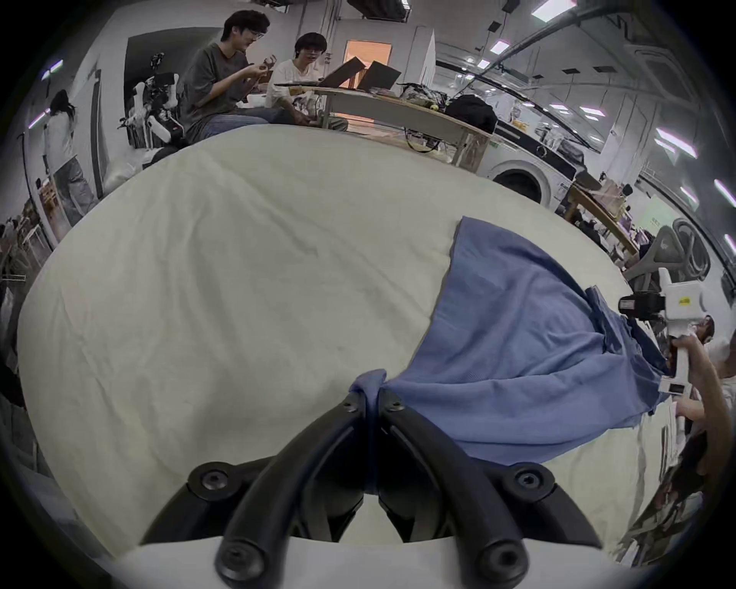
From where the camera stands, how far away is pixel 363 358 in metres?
0.155

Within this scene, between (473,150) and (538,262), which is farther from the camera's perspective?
(473,150)

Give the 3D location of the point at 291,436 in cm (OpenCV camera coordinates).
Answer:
(-4.8, 8.8, 11.3)

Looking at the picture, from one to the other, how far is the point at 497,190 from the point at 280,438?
2.728 feet

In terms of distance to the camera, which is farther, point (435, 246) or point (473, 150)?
point (473, 150)

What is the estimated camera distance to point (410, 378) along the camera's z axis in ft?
0.495

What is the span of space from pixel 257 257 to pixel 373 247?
12.1 centimetres

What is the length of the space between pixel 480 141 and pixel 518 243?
937 mm

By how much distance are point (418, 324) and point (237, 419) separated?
15.6cm

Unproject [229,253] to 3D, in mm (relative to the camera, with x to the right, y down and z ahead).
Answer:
(-142, -42, 191)

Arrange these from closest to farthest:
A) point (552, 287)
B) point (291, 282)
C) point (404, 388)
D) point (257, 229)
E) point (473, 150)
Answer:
point (404, 388) → point (291, 282) → point (257, 229) → point (552, 287) → point (473, 150)

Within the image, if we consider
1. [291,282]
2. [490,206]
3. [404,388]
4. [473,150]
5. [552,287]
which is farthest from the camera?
[473,150]

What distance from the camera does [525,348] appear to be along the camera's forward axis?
18.0 cm

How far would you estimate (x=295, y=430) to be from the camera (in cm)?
11.6

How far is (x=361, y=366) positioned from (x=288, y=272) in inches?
4.17

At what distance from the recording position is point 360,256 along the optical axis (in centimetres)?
22.1

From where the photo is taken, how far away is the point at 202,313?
14.7cm

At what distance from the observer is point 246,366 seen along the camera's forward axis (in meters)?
0.133

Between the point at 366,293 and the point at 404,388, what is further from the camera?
the point at 366,293

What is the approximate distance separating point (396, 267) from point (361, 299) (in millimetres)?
58

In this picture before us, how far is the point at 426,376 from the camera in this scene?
6.01 inches

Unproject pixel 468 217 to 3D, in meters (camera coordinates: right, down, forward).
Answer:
(0.182, -0.142, 0.355)

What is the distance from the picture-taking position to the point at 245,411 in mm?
114
